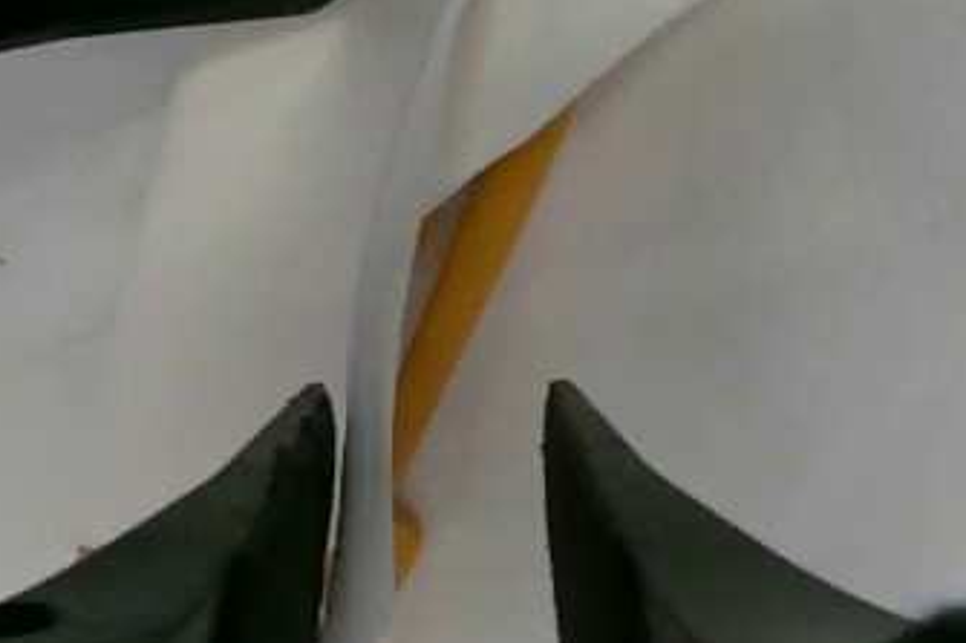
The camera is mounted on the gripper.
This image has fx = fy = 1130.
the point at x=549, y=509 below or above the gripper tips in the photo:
below
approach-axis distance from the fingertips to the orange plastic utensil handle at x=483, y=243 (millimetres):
32
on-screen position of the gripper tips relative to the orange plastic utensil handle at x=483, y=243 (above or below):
below
